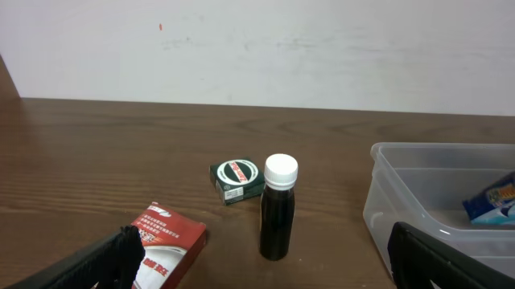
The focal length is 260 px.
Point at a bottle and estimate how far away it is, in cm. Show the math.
Position in the image: (282, 167)
Edge pixels: (261, 206), (294, 208)
Apparent size = sqrt((294 - 261)**2 + (208 - 206)**2) = 33 px
Physical size ~ 3.1 cm
Distance from the camera = focal length * physical size / apparent size = 260 * 3.1 / 33 = 24.4 cm
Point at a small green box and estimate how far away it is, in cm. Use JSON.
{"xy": [236, 176], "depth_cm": 35.0}
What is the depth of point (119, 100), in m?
0.618
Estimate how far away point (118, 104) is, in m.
0.600
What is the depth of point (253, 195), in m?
0.354
